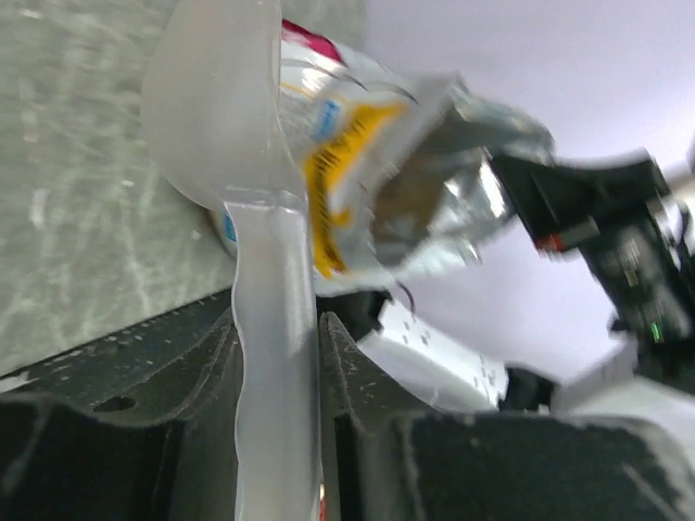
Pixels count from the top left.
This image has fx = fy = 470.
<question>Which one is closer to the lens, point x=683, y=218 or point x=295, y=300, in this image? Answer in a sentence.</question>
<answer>Of point x=683, y=218 and point x=295, y=300, the shallower in depth is point x=295, y=300.</answer>
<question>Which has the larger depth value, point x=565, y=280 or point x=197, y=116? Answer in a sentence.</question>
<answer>Of the two, point x=565, y=280 and point x=197, y=116, the farther is point x=565, y=280.</answer>
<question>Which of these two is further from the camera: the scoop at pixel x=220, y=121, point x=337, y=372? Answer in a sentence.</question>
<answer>Comparing point x=337, y=372 and the scoop at pixel x=220, y=121, the more distant object is the scoop at pixel x=220, y=121.</answer>
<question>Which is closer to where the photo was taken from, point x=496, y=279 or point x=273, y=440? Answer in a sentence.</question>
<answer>In the depth comparison of point x=496, y=279 and point x=273, y=440, the closer one is point x=273, y=440.</answer>
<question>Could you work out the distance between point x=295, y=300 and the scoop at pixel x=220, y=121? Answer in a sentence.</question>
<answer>In the real scene, point x=295, y=300 and the scoop at pixel x=220, y=121 are separated by 5.3 cm, point to point.</answer>
